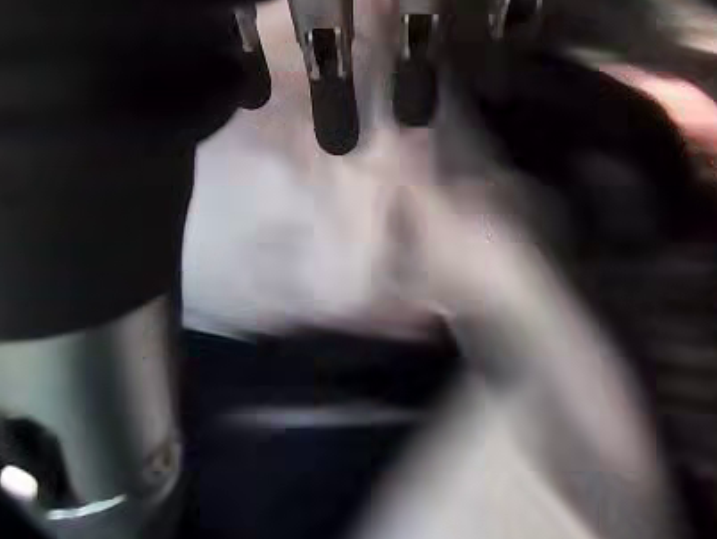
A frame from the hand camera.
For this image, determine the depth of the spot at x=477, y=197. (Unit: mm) 131 millimetres
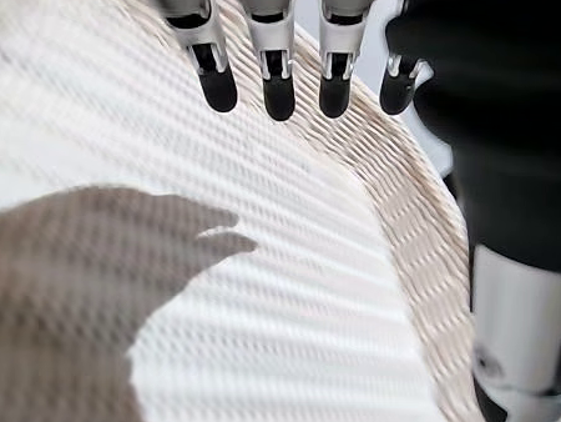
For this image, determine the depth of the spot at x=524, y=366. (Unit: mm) 71 millimetres
